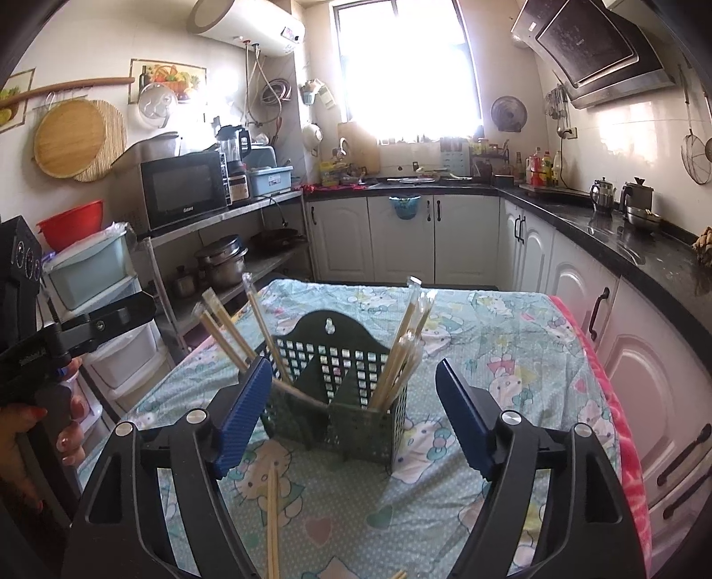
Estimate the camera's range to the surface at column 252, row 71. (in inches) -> 51.8 inches
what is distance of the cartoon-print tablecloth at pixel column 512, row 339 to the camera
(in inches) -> 16.9 inches
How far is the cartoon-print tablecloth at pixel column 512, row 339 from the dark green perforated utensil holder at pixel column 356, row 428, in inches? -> 13.5 inches
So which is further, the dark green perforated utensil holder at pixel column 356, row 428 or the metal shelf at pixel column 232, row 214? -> the metal shelf
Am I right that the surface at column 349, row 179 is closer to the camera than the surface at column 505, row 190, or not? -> no
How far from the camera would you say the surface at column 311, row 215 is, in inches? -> 70.1 inches
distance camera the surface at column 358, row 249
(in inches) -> 70.8 inches
